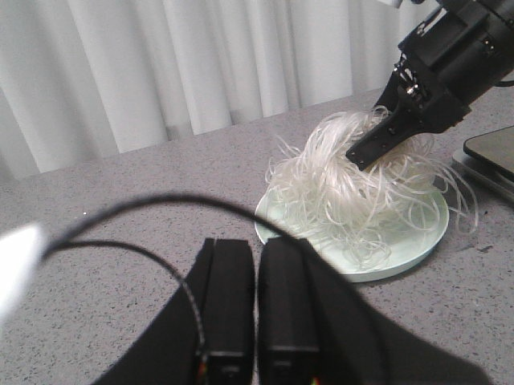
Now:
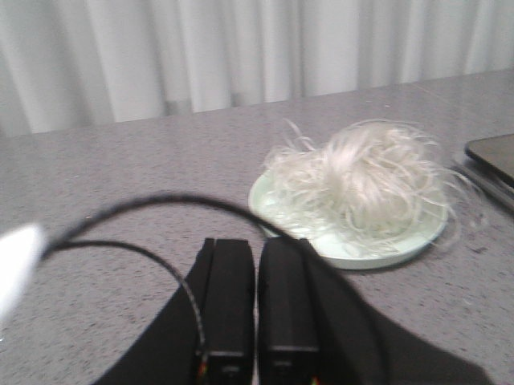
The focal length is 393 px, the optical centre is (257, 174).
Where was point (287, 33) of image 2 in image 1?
[277, 48]
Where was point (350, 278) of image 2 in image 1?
[359, 290]
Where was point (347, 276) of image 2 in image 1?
[355, 287]
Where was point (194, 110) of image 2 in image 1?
[195, 132]
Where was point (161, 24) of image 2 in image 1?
[154, 54]
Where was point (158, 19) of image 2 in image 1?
[150, 50]
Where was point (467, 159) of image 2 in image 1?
[466, 157]
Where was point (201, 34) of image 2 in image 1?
[194, 59]
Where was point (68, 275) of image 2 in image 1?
[84, 313]
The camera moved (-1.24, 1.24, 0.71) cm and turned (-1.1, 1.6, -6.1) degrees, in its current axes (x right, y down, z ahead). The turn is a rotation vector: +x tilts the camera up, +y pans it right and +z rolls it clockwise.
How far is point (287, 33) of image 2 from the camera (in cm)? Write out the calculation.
Same point in image 1: (277, 48)
Lens distortion: small
Without the rotation = (277, 48) rotated by (1.1, -1.6, 6.1) degrees = (280, 42)
Shift in y = 42 - 33 = 9 px, too small to triangulate
Estimated depth ≈ 67.9 cm
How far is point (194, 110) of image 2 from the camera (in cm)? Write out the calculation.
Same point in image 1: (195, 132)
Lens distortion: small
Without the rotation = (195, 132) rotated by (1.1, -1.6, 6.1) degrees = (189, 117)
Shift in y = 117 - 110 = 7 px, too small to triangulate
Estimated depth ≈ 70.1 cm
